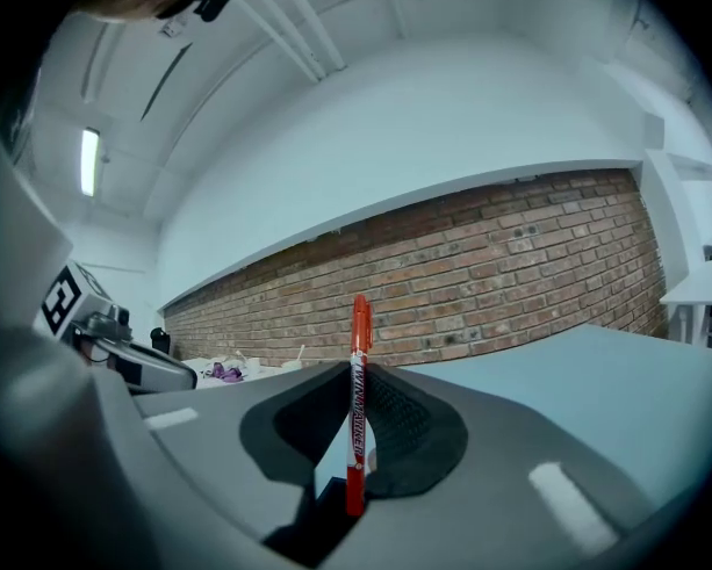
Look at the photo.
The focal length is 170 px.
Estimate how far from the lens the spot at pixel (201,312) is. Report lengths in inches. Tell me briefly.
Answer: Approximately 54.2 in.
Estimate how far from the lens the spot at pixel (230,302) is. Report lengths in inches. Tell me briefly.
Answer: Approximately 45.3 in.
Estimate how far from the lens the spot at pixel (439,260) is. Report lengths in inches. Tell me briefly.
Answer: Approximately 25.3 in.
Estimate how far from the lens the spot at pixel (339,245) is. Report lengths in inches. Tell me briefly.
Answer: Approximately 32.1 in.
